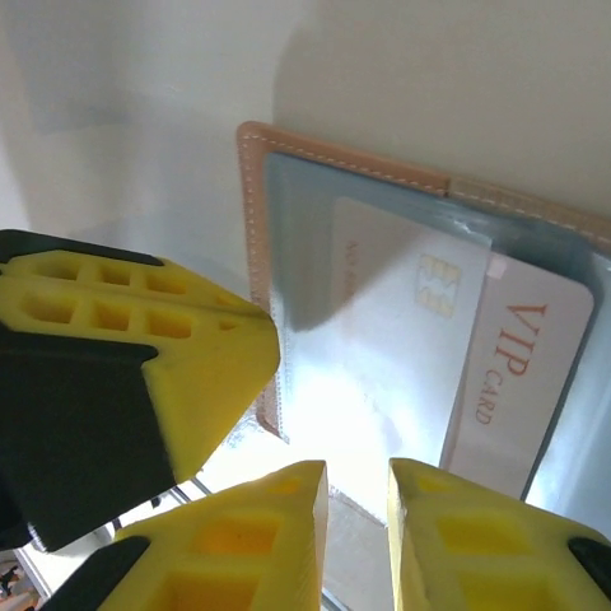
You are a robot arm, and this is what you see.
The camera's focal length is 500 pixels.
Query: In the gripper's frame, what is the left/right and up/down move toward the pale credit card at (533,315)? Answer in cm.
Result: right 3.2, up 3.0
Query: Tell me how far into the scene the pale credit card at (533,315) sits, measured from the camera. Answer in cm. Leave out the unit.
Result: 9.0
